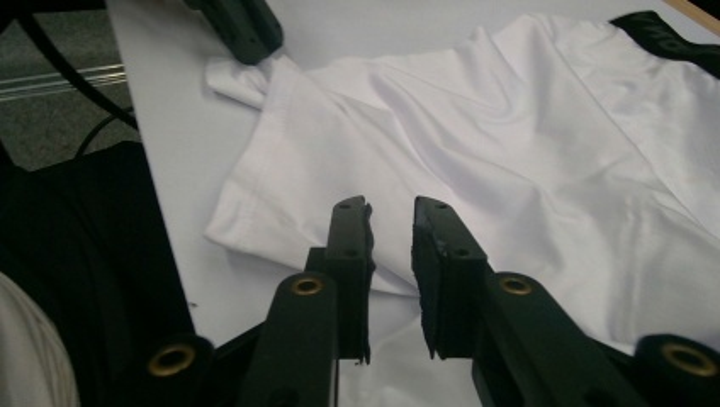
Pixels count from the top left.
(1) Find the distance between pixel [201, 231] and the camera. In cm, please. No need to be exact.
Solution: Close to 17 cm.
(2) Checking: how far is pixel [618, 36] from my camera right now (cm)? No need to be exact.
Solution: About 33 cm from the camera.
(3) Which one is closer up, pixel [478, 182] or pixel [511, 340]?
Solution: Pixel [511, 340] sits closer.
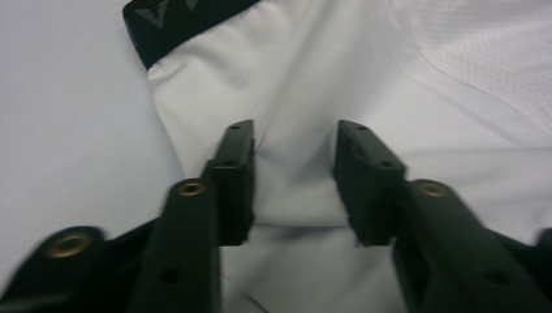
(4) Find the distance between pixel [348, 281] and the camera. In cm, please. No need to be exact.
Solution: Close to 9 cm.
(5) Checking: how far is pixel [119, 89] from my camera right now (cm)? No need to be exact.
Solution: About 13 cm from the camera.
(6) Which one is closer up, pixel [42, 223] or pixel [422, 191]?
Solution: Pixel [422, 191] sits closer.
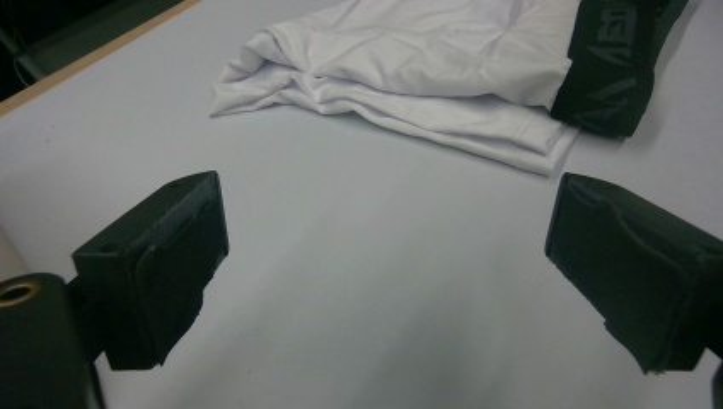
(7) Find the distance between pixel [231, 203] and the camera. In cm, please. No need to be exact.
Solution: Close to 20 cm.
(8) Checking: how far is pixel [403, 84] from my camera right now (cm)? No need to be exact.
Solution: About 22 cm from the camera.
(9) Which one is closer up, pixel [169, 38] or pixel [631, 360]?
Solution: Pixel [631, 360] sits closer.
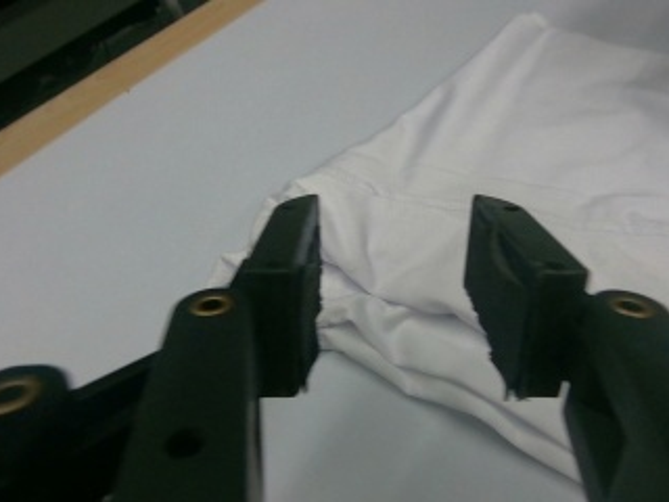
(10) Find the distance between pixel [124, 306] and the camera. In cm, please. No need to be exact.
Solution: Close to 20 cm.
(11) Checking: how far is pixel [360, 210] from my camera right now (cm)? No need to be exact.
Solution: About 21 cm from the camera.
(12) Which one is closer up, pixel [647, 318] or pixel [647, 155]?
Solution: Pixel [647, 318] sits closer.
